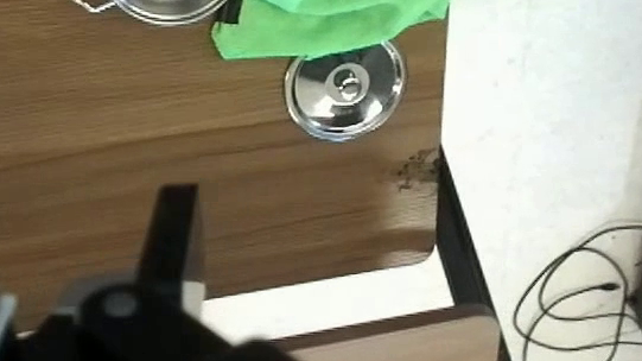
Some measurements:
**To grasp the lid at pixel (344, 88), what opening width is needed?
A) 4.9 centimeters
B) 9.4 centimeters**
B)

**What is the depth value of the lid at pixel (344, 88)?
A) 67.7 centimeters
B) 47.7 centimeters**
A)

